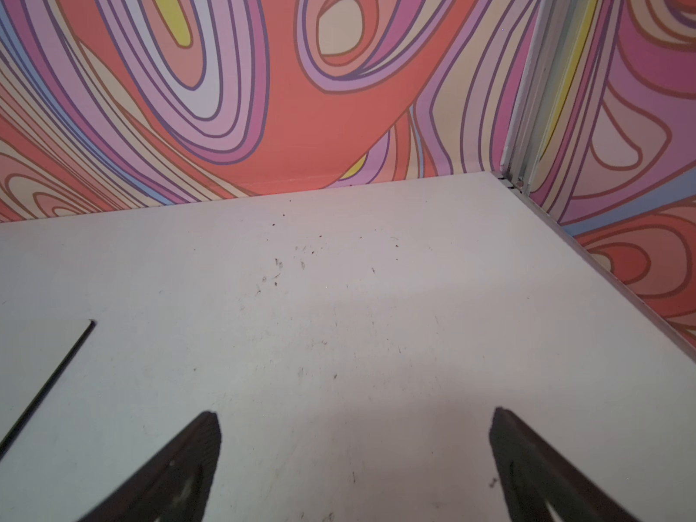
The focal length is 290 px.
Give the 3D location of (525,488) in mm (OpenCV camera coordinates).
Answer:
(48, 58, 78)

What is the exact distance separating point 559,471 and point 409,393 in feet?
0.446

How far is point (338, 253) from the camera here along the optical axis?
0.314 meters

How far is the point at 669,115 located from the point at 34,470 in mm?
516

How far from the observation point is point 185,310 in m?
0.270

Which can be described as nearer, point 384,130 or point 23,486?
point 23,486

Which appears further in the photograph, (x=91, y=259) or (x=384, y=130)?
(x=384, y=130)

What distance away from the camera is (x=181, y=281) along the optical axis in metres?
0.303

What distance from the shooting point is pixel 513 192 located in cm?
39.7

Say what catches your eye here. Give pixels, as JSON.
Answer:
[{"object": "folder", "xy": [4, 361]}]

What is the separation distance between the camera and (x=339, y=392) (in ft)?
0.658

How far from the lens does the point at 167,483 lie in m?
0.070

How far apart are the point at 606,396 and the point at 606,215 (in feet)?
0.675

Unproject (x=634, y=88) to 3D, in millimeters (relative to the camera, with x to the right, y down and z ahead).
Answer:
(262, -148, 261)

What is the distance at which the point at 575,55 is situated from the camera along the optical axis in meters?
0.319

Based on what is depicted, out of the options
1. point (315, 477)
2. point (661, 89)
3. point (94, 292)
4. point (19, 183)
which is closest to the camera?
point (315, 477)

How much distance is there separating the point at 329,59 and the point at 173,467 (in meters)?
0.412

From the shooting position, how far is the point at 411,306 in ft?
0.822
